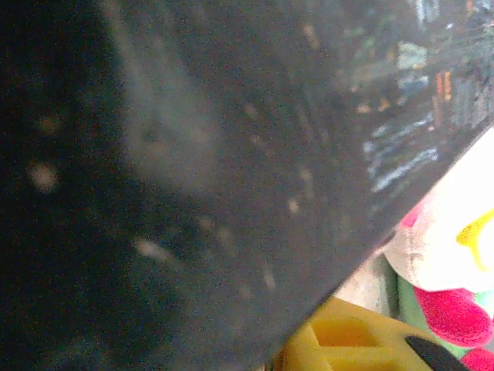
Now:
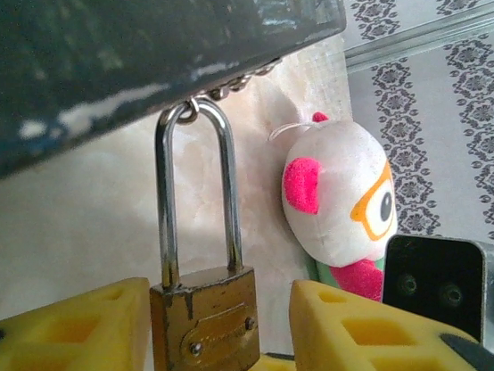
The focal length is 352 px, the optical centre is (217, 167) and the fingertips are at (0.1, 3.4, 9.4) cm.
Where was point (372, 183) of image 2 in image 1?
out of view
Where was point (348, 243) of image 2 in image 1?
[445, 267]
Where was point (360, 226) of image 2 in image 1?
[467, 251]
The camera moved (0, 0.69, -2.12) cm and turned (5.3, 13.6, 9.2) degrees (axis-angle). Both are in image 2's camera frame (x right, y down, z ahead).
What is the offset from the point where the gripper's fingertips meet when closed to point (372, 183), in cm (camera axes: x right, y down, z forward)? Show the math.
Same point in image 1: out of view, so can't triangulate
Estimated depth ≈ 23.7 cm
Right of the camera = (x − centre x) × depth / focal length = (372 − 217) × 23.7 / 352 = 10.4 cm
Down from the camera = (y − centre y) × depth / focal length = (183 − 167) × 23.7 / 352 = 1.1 cm
Offset = (right, down, depth) − fingertips = (10.4, 1.1, 23.7) − (0.1, 3.4, 9.4) = (10.3, -2.3, 14.3) cm
Between the fingers? no
